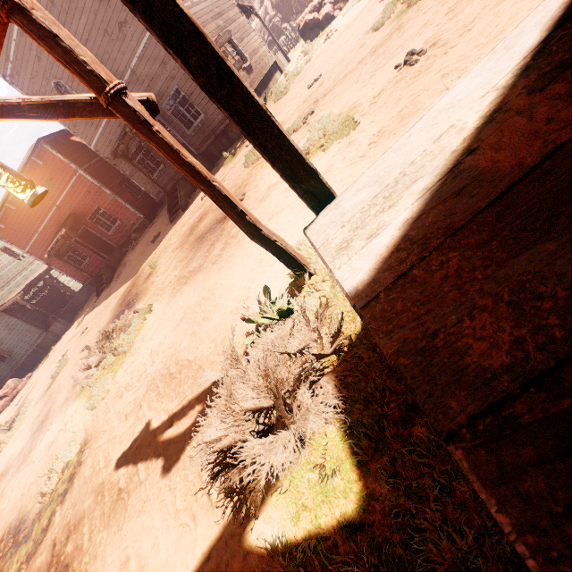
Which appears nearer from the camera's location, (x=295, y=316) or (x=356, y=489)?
(x=356, y=489)

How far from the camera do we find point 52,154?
52.5ft

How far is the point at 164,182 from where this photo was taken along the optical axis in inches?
655

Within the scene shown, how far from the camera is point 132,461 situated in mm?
3512

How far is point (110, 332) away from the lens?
707cm

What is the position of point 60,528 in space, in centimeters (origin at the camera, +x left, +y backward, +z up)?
(304, -385, -326)

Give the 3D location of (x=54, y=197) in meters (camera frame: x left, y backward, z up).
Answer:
(14.12, -17.48, 5.44)

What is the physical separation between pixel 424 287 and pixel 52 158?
2172cm

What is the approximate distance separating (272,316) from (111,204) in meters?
19.8

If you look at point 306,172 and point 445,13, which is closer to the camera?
point 306,172

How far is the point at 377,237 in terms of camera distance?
111cm

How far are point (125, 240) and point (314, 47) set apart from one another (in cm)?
1618

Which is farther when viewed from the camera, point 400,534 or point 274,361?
point 274,361

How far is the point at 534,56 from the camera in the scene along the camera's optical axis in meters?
1.09

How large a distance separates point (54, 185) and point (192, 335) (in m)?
18.9

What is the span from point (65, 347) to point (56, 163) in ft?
34.2

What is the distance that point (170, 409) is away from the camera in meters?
3.60

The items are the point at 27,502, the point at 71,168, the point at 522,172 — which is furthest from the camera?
the point at 71,168

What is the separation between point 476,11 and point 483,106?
474 cm

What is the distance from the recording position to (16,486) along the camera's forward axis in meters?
6.50

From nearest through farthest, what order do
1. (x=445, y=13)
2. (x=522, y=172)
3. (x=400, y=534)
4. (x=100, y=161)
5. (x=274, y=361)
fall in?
(x=522, y=172), (x=400, y=534), (x=274, y=361), (x=445, y=13), (x=100, y=161)

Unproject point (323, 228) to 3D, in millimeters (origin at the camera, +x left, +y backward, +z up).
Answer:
(-195, -1468, 296)

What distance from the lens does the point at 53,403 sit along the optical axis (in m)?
8.64
